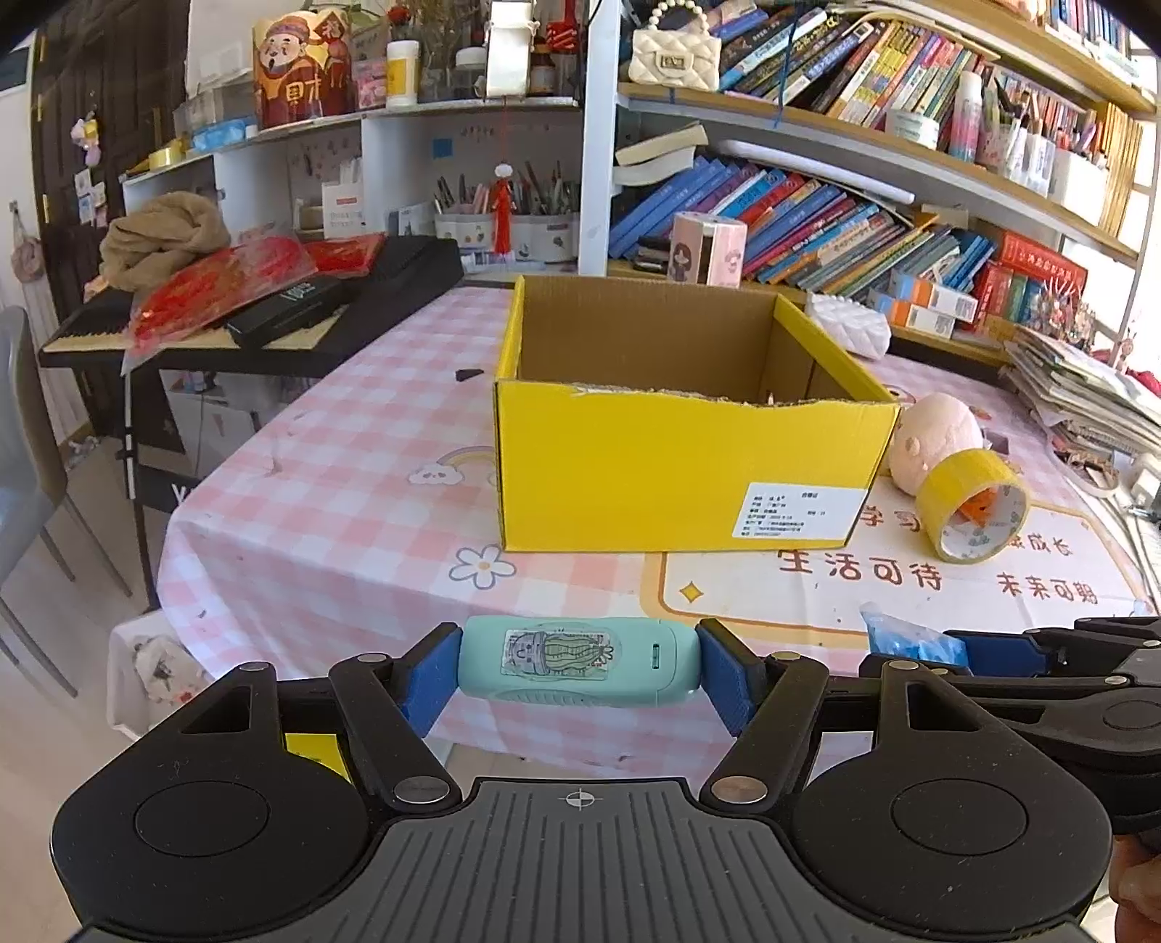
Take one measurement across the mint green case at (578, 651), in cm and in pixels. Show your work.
Physical size ≈ 2.2 cm
Opposite edges: (578, 705), (579, 619)
Size in pixels = √((579 − 578)² + (705 − 619)²) = 86 px
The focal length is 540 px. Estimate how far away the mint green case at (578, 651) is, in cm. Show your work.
Distance from the camera = focal length × physical size / size in pixels = 540 × 2.2 / 86 = 13.8 cm
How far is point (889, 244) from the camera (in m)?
0.671
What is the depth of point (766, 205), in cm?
69.3
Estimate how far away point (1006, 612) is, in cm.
30.2
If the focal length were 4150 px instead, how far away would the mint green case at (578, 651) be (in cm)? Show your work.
Distance from the camera = focal length × physical size / size in pixels = 4150 × 2.2 / 86 = 106.2 cm
